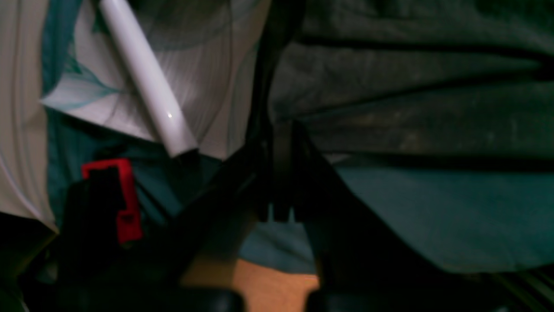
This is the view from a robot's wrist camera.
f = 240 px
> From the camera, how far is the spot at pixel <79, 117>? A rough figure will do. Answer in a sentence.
It's roughly 14 cm from the lens.
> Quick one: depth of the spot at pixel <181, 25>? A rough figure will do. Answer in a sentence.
The camera is 14 cm from the spot at pixel <181, 25>.
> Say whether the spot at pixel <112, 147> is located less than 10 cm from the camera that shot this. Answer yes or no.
No.
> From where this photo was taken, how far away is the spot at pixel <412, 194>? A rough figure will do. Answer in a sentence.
I'd say 14 cm.
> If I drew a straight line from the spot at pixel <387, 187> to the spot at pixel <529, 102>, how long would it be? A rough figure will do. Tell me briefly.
Estimated: 8 cm.
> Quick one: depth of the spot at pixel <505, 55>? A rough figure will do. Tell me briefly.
Approximately 12 cm.
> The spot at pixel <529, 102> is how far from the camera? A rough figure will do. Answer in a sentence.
The spot at pixel <529, 102> sits about 12 cm away.
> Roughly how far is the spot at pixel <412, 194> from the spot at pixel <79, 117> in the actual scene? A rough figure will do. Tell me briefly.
20 cm
